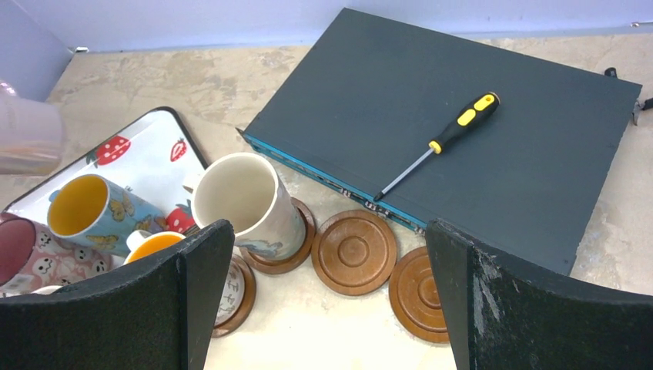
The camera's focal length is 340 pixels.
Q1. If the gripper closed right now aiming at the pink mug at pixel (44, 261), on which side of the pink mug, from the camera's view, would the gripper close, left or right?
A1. right

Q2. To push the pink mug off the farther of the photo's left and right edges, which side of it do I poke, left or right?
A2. left

